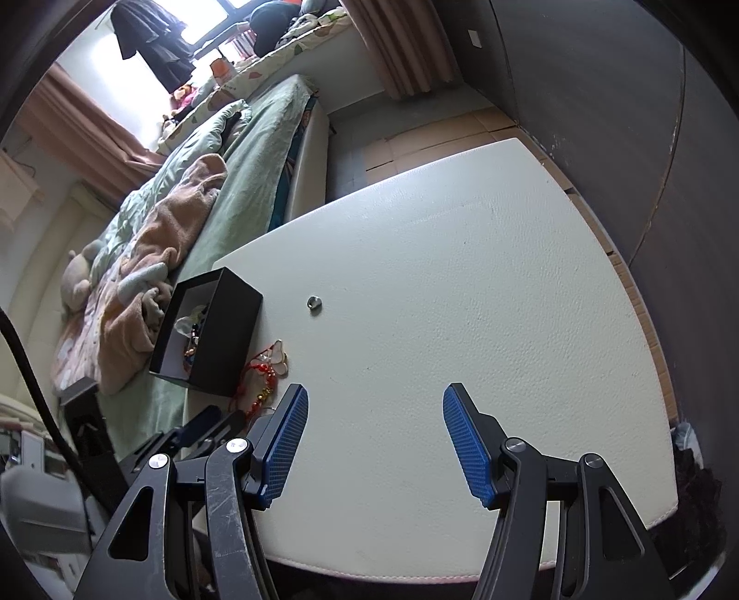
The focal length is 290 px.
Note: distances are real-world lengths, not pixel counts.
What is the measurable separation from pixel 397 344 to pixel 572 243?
6.02 inches

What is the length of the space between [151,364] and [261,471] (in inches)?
10.70

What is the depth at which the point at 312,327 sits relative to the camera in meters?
0.242

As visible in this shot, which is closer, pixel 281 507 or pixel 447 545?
pixel 447 545

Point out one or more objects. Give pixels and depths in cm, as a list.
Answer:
- bare table (462, 300): 19.3 cm
- box (217, 337): 22.9 cm

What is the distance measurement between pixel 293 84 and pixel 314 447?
141.7 cm

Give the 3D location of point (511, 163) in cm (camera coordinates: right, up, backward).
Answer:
(13.2, 14.9, -22.2)

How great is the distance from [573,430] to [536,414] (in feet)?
0.088

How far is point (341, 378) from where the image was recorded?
0.209 meters

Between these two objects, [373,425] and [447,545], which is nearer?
[447,545]

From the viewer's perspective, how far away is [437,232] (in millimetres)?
227

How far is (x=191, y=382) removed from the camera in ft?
0.651

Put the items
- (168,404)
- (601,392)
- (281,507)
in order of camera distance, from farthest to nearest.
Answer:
(168,404) > (281,507) > (601,392)

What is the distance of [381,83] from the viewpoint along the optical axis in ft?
3.768

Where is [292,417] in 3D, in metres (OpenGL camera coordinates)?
(-0.030, -0.037, -0.097)

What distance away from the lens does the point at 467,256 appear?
206mm

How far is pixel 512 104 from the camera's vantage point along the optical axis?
0.787m

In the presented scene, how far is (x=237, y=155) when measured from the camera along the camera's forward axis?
0.631 metres
